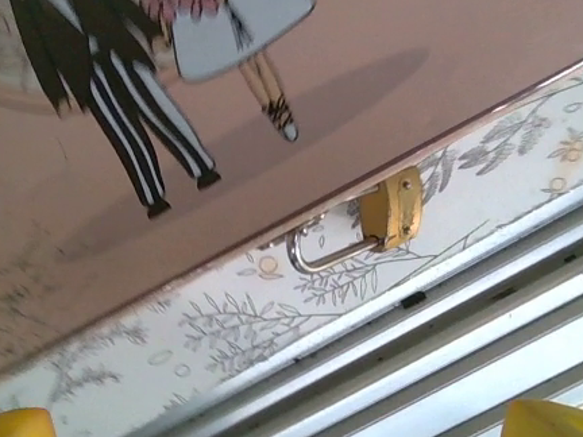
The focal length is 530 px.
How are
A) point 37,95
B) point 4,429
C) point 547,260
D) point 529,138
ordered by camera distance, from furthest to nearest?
point 547,260 > point 529,138 > point 37,95 > point 4,429

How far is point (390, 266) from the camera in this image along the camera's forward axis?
22.3 centimetres

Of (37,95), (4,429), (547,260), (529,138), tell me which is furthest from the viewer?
(547,260)

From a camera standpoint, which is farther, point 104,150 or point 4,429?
point 104,150

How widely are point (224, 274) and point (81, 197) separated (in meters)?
0.100

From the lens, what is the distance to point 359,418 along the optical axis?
23.9cm

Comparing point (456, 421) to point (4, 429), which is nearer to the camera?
point (4, 429)

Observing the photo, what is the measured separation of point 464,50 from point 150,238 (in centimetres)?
8.8

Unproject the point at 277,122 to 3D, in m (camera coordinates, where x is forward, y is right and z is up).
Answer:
(0.127, -0.004, 0.023)

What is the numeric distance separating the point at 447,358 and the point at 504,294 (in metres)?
0.038

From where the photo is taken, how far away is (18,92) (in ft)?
0.407

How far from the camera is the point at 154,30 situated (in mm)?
123

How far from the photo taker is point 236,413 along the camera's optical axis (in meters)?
0.245

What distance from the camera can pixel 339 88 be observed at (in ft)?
0.414

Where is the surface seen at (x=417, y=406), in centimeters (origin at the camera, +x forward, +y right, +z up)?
(23.7, 5.7, -8.5)

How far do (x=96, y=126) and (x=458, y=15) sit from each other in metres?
0.089

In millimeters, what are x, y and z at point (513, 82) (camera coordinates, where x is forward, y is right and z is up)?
(127, 52, 32)

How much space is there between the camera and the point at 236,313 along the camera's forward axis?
22.6 centimetres

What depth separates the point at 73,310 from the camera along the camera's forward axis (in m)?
0.135

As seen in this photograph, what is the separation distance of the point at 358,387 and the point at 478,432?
2.39 inches

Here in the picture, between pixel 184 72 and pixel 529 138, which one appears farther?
pixel 529 138

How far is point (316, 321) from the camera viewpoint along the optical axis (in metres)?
0.227

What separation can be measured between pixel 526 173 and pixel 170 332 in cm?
16.3
